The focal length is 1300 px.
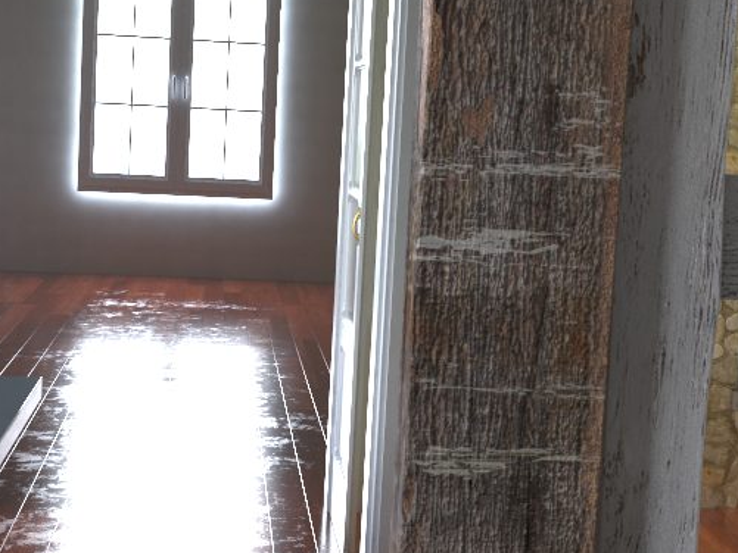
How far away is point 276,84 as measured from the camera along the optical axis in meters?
10.7

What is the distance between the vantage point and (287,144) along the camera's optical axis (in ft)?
35.6

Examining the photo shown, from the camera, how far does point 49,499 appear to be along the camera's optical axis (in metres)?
4.71

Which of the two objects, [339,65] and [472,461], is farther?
[339,65]

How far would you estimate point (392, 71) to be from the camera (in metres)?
3.40

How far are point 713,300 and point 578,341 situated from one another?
0.49ft

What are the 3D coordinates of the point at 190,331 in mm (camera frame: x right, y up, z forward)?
(-1127, -348, 8292)

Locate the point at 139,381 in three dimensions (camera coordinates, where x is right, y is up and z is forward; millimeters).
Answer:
(-1179, -539, 6739)

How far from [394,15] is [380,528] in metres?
1.37

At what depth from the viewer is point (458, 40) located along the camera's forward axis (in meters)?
1.11

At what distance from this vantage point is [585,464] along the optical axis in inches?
46.2

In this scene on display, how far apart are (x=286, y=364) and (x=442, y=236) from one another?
20.7ft

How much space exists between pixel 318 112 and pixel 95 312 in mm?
2938

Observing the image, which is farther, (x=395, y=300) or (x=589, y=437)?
(x=395, y=300)

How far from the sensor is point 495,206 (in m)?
1.13

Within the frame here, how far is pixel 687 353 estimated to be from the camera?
1.21 m

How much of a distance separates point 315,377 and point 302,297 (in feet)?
9.80

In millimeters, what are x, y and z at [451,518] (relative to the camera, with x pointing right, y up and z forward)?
(74, -215, 1166)

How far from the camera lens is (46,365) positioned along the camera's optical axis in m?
7.03

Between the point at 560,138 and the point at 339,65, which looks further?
the point at 339,65

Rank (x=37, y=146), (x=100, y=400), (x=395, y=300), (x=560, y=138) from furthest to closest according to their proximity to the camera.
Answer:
(x=37, y=146) > (x=100, y=400) > (x=395, y=300) > (x=560, y=138)

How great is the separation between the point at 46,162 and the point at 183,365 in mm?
4043

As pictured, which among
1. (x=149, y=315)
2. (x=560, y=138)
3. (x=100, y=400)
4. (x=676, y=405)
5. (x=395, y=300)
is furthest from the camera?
(x=149, y=315)
